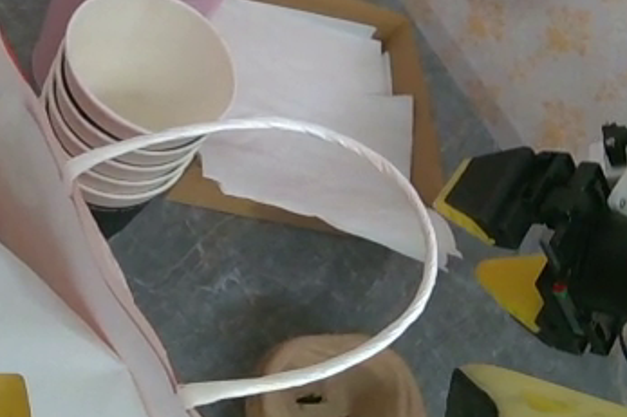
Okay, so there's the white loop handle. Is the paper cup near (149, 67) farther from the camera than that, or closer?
farther
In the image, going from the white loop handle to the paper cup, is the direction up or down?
up
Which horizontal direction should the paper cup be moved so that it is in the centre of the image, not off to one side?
right
